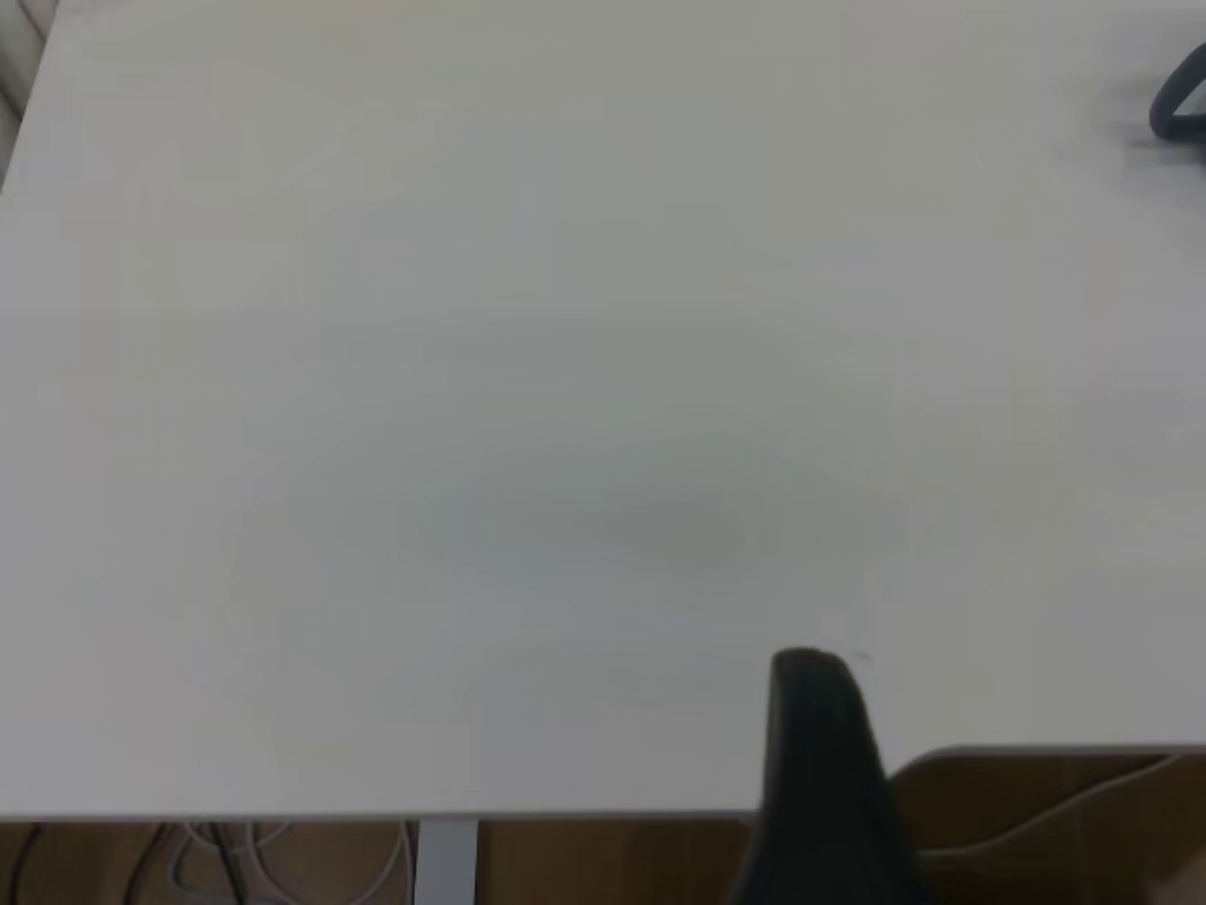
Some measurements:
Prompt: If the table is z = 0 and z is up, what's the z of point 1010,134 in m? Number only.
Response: 0.000

